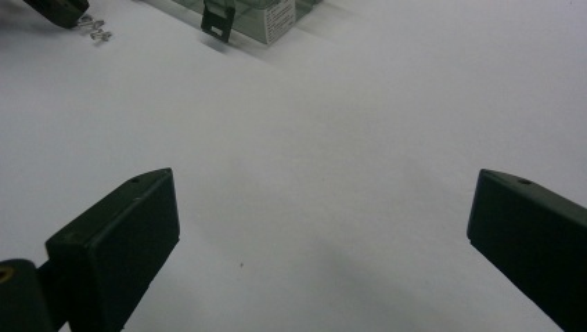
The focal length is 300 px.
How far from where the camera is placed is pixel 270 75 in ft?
0.720

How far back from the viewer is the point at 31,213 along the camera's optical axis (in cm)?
17.3

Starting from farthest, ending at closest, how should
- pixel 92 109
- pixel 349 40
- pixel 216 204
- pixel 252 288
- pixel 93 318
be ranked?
pixel 349 40
pixel 92 109
pixel 216 204
pixel 252 288
pixel 93 318

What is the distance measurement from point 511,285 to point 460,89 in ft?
0.417

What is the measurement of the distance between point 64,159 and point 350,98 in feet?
0.626

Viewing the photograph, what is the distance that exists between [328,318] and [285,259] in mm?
34

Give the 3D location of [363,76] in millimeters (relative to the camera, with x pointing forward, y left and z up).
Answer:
(215, -50, 64)

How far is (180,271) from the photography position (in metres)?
0.153

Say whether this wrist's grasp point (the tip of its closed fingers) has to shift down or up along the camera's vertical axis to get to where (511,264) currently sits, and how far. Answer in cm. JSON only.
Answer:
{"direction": "down", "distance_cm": 2.0}

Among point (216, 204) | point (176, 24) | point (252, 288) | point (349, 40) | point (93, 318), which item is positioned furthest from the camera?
point (176, 24)

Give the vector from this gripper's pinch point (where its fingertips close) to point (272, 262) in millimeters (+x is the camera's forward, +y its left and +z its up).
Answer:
(41, 19, -43)

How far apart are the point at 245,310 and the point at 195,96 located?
0.477 feet

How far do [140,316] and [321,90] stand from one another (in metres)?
0.169

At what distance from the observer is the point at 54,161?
7.52 inches

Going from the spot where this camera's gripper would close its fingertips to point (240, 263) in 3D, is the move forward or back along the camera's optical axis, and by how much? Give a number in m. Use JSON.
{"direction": "forward", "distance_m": 0.041}

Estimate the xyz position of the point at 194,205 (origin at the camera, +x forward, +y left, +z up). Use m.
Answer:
(0.171, 0.056, -0.023)

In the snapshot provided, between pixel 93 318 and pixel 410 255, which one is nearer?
pixel 93 318

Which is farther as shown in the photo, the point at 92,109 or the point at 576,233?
the point at 92,109

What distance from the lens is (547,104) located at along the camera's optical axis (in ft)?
0.642

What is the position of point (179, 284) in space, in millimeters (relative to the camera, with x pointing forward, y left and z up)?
(150, 57, -59)

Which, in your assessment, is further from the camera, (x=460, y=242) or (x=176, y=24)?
(x=176, y=24)

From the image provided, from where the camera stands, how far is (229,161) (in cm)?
18.5

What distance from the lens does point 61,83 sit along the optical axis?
22.6cm

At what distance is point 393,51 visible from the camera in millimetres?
226

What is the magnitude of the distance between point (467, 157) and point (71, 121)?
260mm

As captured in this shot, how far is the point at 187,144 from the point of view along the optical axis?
192 mm

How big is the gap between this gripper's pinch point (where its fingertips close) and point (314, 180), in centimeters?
6.3
